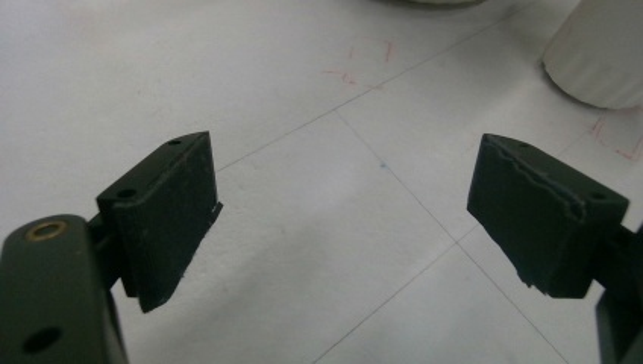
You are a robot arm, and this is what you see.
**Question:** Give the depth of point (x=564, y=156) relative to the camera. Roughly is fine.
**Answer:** 18 centimeters

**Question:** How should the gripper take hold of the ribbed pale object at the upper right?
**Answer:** Gently, by its sides

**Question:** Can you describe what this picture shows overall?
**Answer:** Two dark gripper jaws reach in from the left and right, held open over a pale surface marked with thin straight lines and small red marks. A ribbed, off-white object that looks like a cup is partly visible at the upper right, and the edge of another pale object shows at the top.

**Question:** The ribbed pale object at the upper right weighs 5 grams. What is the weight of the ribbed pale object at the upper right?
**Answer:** The ribbed pale object weighs 5 grams.

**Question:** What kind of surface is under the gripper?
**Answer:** A flat, whitish surface with drawn lines

